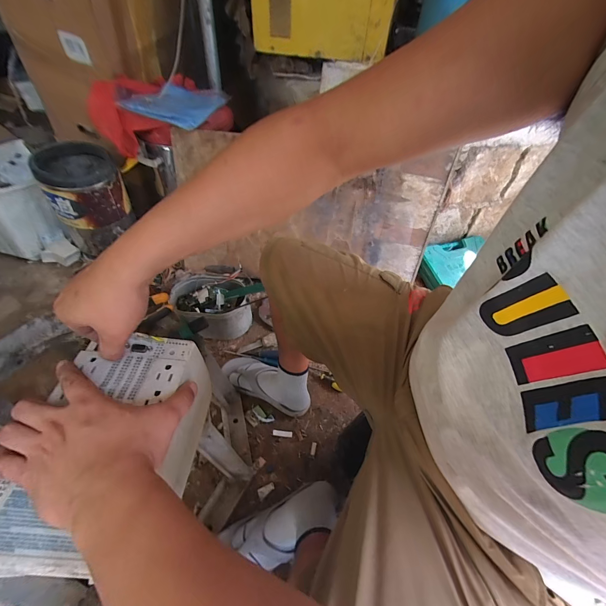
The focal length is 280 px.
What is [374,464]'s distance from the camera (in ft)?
1.155

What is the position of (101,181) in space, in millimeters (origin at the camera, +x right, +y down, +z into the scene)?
(-696, -420, 977)

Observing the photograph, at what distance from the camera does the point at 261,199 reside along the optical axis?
25.0 cm

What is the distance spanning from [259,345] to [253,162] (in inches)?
29.64

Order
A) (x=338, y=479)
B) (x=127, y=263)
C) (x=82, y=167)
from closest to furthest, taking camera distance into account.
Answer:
(x=127, y=263)
(x=338, y=479)
(x=82, y=167)

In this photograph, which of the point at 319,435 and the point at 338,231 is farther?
the point at 338,231

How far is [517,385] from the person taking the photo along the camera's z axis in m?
0.204

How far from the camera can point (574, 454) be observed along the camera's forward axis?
15.3cm

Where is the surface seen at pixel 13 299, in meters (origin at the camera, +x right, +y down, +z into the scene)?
(-1.024, -0.011, 1.004)

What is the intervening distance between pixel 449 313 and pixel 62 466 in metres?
0.373

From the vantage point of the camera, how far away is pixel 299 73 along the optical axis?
1.147 metres

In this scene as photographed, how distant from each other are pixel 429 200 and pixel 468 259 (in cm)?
37.0

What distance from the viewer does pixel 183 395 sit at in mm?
288

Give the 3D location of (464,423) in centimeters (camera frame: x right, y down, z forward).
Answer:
(13.6, 10.1, 23.8)

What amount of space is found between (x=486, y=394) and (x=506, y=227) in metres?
0.132

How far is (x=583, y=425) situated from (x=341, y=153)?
0.248 metres

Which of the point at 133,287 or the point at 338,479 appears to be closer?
the point at 133,287

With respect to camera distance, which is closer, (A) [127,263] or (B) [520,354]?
(B) [520,354]

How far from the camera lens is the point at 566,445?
0.517 ft

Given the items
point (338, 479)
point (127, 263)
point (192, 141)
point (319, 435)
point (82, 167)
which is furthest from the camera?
point (82, 167)

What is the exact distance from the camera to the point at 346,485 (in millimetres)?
665

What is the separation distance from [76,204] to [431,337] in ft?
3.877

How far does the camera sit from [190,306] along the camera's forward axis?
89.9 centimetres
